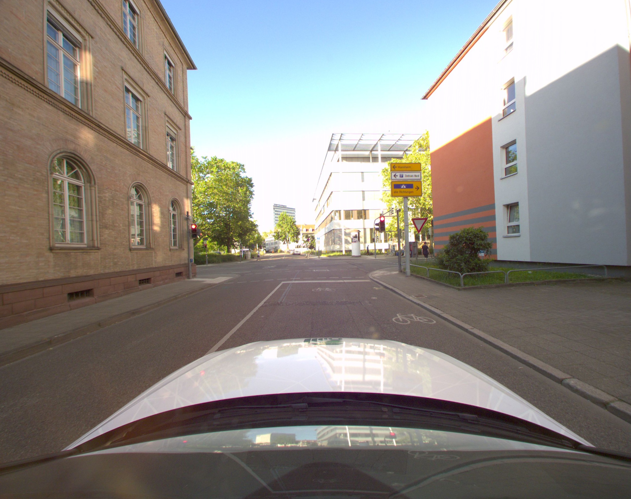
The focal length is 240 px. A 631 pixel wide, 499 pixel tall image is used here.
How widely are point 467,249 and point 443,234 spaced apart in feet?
25.4

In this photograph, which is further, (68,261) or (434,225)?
(434,225)

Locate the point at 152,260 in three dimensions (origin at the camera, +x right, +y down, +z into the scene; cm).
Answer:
(-772, 54, 1090)

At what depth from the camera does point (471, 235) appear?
8305 mm

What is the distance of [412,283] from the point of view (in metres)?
9.49

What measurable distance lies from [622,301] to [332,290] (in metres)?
7.14

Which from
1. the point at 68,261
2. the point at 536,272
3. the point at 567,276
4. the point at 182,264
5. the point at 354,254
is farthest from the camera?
the point at 354,254

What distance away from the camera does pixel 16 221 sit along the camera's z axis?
559cm

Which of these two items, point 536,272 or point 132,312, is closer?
point 132,312

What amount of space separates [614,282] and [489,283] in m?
3.49

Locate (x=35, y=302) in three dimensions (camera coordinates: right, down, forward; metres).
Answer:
(-7.01, 1.33, 5.81)

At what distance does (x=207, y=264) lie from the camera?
3233 centimetres

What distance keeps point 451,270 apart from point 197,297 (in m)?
9.70

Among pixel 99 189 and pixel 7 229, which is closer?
pixel 7 229

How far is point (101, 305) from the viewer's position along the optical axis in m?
7.35

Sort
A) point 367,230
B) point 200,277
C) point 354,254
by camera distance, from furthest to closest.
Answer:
1. point 367,230
2. point 354,254
3. point 200,277

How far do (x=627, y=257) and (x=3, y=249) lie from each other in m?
16.6

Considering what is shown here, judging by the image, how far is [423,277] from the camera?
10.1 m

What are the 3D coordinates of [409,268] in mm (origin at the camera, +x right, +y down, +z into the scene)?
(4810, 1087, 12653)

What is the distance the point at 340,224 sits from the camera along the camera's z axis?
47140 mm

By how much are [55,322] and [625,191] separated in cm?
1605

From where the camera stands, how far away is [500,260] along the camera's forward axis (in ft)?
38.8

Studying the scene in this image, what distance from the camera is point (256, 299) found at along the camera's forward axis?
7.57 metres
